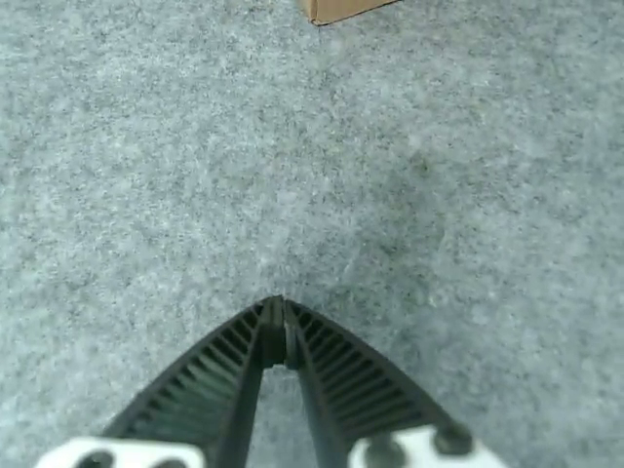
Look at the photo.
Depth to the spot at (132, 387), please. Roughly is fine.
about 15cm
how far is the spot at (137, 88) from the spot at (575, 450) in real life
Roughly is fine.
about 22cm
In this picture, how far from the camera is the spot at (137, 88)? Roughly is fine.
about 19cm
Tell me how far into the scene the spot at (472, 146) sits, measured from the camera. Roughly is fine.
about 19cm
How far is the spot at (51, 234) from me, looking through this camera? Roughly is fine.
about 17cm
